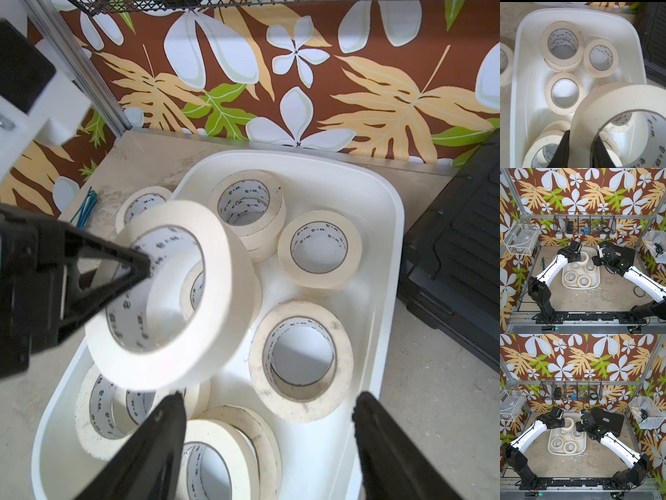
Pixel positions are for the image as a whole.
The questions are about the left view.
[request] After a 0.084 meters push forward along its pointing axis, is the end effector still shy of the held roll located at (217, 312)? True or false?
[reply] false
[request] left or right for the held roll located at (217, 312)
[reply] left
